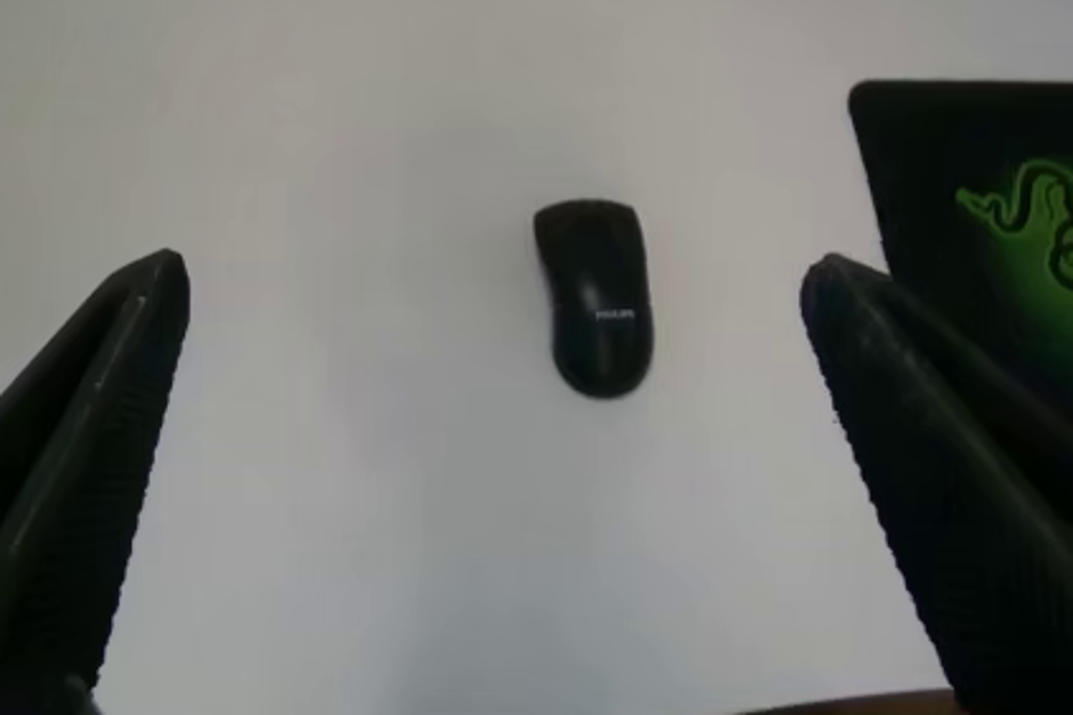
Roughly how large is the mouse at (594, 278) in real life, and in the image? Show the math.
Actual span ≈ 11.0 cm
Edge pixels: (583, 198), (612, 396)
Span in pixels = √((612 - 583)² + (396 - 198)²) = 200 px
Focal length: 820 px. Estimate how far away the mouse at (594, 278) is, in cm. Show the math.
Distance = focal length × actual span / span in pixels = 820 × 11.0 / 200 = 45.1 cm
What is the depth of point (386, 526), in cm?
41.2
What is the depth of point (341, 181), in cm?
47.5
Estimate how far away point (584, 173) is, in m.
0.491
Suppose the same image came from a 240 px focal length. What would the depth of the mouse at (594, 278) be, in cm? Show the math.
Distance = focal length × actual span / span in pixels = 240 × 11.0 / 200 = 13.2 cm
